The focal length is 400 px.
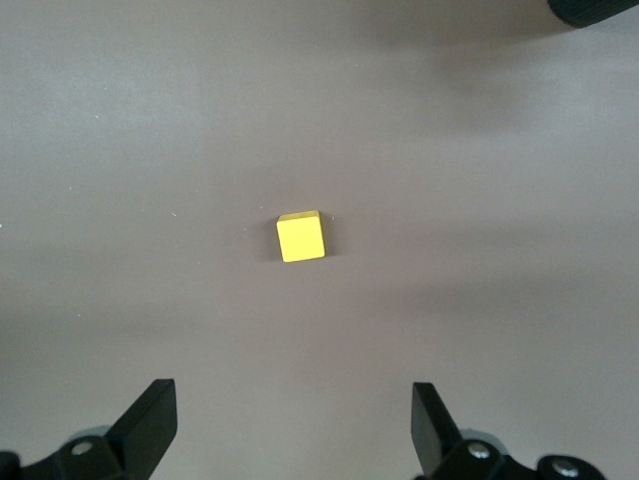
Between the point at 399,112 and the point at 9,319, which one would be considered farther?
the point at 9,319

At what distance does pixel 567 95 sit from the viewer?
481 mm

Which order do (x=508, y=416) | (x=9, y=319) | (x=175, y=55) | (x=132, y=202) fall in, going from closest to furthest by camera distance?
(x=175, y=55)
(x=132, y=202)
(x=9, y=319)
(x=508, y=416)

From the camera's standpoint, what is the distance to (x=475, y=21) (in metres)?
0.46

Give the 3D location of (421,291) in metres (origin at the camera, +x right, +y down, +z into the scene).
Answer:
(0.137, 0.069, 0.535)

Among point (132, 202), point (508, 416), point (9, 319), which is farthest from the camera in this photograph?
point (508, 416)

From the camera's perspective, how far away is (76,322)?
54.1cm

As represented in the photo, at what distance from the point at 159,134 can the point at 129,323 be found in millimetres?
255

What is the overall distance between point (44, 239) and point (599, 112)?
0.71 meters

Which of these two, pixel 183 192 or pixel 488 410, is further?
pixel 488 410

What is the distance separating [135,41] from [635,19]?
22.83 inches

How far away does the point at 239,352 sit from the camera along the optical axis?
553mm

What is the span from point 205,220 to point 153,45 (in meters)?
0.21

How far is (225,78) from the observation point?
1.555 feet

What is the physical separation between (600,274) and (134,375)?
25.76 inches

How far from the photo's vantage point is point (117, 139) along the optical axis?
1.602 ft

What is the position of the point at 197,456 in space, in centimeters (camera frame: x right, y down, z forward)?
(-18.1, 32.2, 59.1)

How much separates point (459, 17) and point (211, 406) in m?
0.60

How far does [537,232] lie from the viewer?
51.8 centimetres

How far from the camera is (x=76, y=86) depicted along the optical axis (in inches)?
18.68

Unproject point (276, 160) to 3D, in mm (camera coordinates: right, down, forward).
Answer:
(-53, -98, 496)

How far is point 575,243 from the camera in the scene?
1.710 ft

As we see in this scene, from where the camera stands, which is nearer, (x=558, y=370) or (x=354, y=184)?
(x=354, y=184)
